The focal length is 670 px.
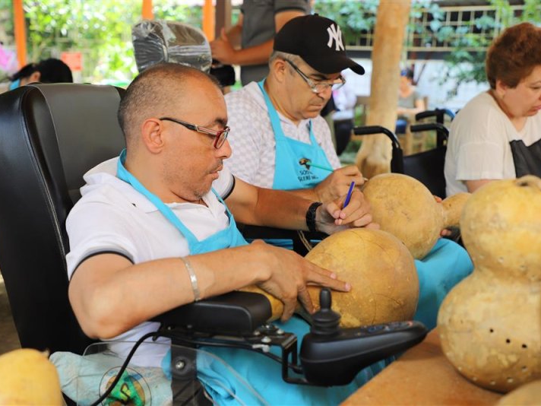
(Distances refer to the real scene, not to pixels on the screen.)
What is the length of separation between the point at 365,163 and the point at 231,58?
3236 millimetres

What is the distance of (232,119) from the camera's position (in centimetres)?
247

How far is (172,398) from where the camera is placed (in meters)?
1.36

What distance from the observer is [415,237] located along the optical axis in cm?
185

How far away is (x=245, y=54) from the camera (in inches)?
145

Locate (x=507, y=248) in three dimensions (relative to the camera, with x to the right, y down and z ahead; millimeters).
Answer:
(361, 69, 1010)

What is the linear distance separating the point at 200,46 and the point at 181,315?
1.52m

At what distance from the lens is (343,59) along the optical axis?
2474 mm

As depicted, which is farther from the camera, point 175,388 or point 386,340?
point 175,388

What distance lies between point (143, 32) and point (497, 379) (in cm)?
191

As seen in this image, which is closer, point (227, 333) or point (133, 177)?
point (227, 333)

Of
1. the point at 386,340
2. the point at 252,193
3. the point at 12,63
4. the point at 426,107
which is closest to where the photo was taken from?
the point at 386,340

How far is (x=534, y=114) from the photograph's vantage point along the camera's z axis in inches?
121

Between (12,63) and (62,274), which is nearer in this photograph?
(62,274)

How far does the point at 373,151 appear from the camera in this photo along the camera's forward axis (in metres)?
6.60

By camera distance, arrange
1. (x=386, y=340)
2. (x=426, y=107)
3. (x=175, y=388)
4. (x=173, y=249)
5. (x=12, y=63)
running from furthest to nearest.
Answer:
(x=426, y=107) → (x=12, y=63) → (x=173, y=249) → (x=175, y=388) → (x=386, y=340)

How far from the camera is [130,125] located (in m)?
1.67

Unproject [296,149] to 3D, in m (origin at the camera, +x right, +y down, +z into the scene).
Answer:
(0.10, -0.21, 2.62)

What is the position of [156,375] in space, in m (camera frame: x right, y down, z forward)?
(-0.24, 0.36, 1.38)

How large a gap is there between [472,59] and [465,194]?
7.04 metres

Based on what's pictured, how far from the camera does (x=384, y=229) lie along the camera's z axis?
1917mm

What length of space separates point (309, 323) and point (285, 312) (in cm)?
8

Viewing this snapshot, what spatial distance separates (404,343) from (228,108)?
153 cm
